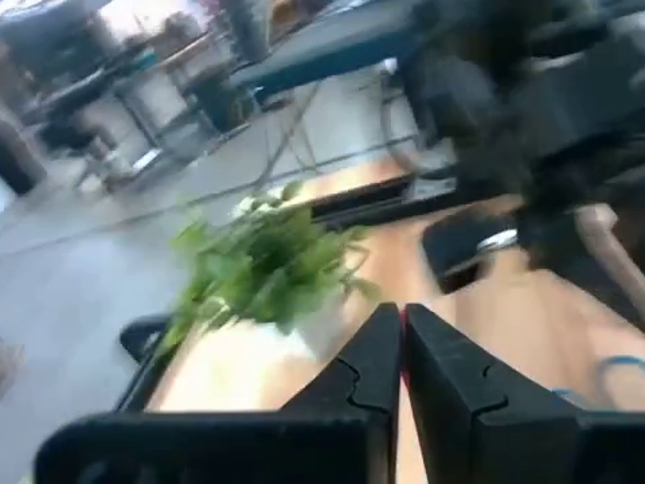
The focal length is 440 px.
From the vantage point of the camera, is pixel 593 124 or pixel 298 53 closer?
pixel 593 124

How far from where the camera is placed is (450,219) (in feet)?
0.748

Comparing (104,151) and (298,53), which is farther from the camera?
(104,151)

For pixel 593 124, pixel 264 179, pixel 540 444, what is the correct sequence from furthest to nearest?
pixel 264 179
pixel 593 124
pixel 540 444

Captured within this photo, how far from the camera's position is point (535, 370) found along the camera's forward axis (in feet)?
0.987

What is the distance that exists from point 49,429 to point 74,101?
270.2cm

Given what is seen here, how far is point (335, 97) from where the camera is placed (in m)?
3.733

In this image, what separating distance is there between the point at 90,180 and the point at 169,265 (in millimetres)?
2248

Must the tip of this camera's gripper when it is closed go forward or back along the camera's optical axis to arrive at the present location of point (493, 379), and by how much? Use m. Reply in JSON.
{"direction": "back", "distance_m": 0.043}

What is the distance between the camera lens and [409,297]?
414 mm

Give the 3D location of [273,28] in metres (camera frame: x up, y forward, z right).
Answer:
(0.470, 0.974, -0.106)

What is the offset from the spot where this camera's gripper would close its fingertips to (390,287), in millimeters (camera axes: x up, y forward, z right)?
(-26, 330, 49)

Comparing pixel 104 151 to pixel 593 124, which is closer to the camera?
pixel 593 124

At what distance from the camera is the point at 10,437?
1.909m

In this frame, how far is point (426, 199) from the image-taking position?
0.504 meters

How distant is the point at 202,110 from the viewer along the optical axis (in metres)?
3.892

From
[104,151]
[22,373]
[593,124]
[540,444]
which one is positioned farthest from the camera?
[104,151]

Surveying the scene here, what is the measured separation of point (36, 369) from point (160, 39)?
2757mm

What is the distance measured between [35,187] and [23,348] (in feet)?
8.716

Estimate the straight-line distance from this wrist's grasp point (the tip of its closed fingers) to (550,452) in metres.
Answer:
0.070

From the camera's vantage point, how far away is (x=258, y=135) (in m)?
3.825

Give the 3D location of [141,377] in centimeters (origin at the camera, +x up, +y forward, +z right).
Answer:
(-13.9, 46.5, -18.5)

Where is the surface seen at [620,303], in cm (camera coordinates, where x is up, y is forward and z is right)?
(-3.1, 20.4, 14.9)

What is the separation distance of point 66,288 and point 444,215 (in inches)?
117.91

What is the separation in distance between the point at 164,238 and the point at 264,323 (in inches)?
108.19

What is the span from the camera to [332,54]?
81.5 cm

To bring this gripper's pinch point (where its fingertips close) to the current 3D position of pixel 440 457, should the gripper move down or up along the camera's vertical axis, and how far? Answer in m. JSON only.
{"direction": "down", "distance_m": 0.017}
